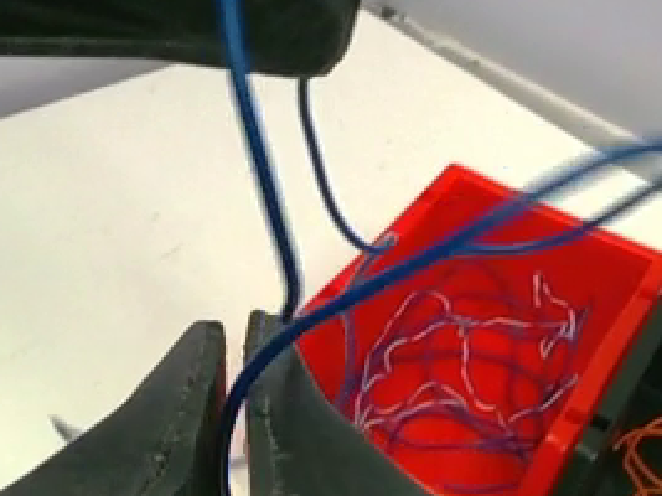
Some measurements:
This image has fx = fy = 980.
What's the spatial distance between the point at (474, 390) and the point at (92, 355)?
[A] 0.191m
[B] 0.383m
A
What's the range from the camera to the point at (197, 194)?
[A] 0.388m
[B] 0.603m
B
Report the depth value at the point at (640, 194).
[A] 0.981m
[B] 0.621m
B
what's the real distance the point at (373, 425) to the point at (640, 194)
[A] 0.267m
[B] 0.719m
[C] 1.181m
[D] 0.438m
A
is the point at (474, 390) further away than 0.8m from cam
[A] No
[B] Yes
A
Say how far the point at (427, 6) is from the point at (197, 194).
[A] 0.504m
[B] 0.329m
B
